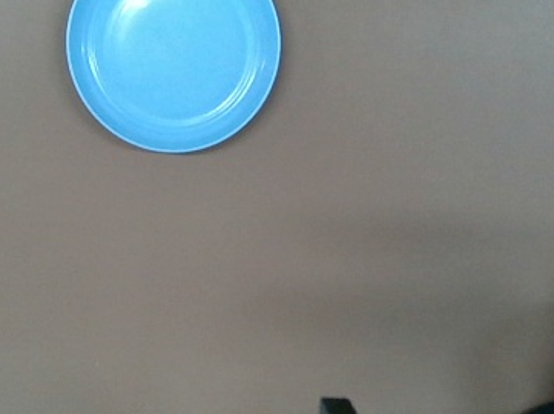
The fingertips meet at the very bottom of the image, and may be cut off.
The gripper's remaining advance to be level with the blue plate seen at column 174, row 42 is 42 cm.
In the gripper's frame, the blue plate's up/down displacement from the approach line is 16 cm up.
